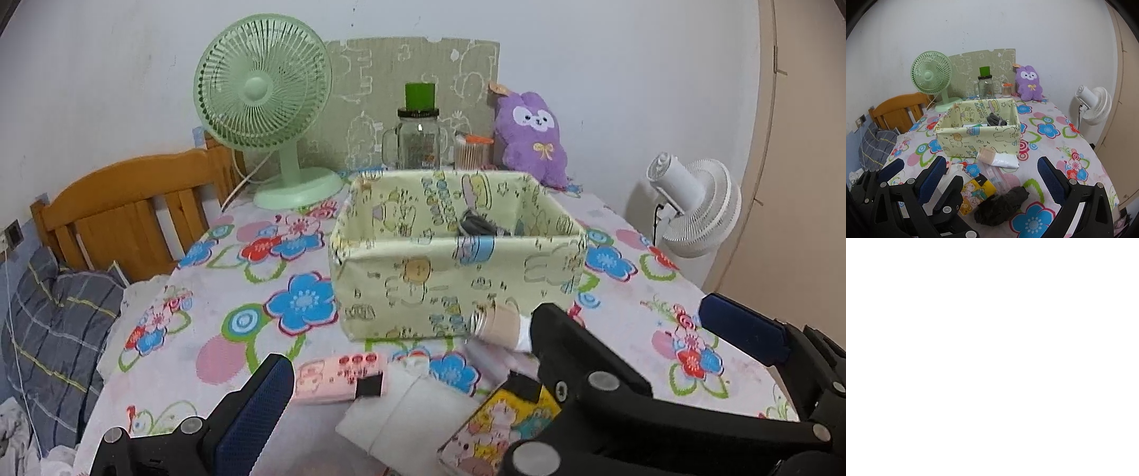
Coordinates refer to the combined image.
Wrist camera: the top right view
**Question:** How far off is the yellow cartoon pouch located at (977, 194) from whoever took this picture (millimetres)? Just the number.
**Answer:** 155

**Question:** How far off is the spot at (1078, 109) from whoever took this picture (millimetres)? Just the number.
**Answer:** 734

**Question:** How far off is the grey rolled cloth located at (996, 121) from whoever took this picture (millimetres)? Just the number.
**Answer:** 333

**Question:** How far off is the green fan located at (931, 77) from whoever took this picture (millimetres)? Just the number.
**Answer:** 411

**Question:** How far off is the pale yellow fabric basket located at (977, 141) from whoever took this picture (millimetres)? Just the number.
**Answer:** 243

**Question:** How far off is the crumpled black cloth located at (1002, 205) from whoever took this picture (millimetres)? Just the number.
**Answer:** 143

